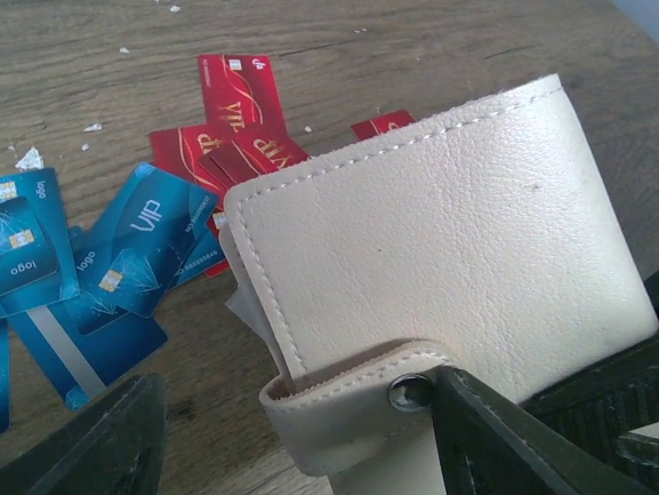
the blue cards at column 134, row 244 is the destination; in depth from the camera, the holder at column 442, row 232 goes farther
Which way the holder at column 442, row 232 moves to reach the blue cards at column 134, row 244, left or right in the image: left.
